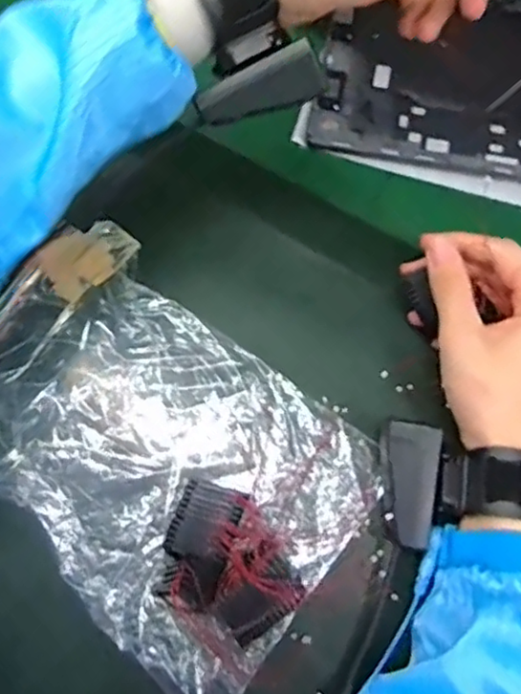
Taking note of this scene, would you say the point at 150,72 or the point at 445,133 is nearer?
the point at 150,72

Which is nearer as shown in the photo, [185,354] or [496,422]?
[496,422]

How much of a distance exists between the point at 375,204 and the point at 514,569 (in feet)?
0.823

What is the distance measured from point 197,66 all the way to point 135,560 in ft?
0.962

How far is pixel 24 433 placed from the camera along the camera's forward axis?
409mm

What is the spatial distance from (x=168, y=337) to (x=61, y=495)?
0.120 meters

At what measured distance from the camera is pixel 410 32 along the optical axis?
13.83 inches

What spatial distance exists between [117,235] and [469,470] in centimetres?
27.1

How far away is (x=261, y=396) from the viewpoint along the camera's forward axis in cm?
42.1

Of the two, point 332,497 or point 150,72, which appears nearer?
point 150,72

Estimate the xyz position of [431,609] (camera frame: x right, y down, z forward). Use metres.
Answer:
(0.089, 0.137, 0.365)

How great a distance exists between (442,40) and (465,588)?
0.404 meters

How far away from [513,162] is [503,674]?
1.091 feet

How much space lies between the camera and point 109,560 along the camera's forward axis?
39.5 cm

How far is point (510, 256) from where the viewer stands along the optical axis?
0.378 m

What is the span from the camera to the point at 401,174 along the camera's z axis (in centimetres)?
47.6

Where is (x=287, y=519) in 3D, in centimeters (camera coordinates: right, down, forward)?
(1.5, 10.4, 40.6)

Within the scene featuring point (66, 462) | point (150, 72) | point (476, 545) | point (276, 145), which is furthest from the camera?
point (276, 145)

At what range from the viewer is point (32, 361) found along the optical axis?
1.375 ft

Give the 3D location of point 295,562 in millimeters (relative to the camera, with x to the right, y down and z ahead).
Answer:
(20, 128, 401)

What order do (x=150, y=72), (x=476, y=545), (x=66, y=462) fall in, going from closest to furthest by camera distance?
(x=150, y=72)
(x=476, y=545)
(x=66, y=462)

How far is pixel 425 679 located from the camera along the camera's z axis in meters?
0.333

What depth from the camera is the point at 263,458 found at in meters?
0.411
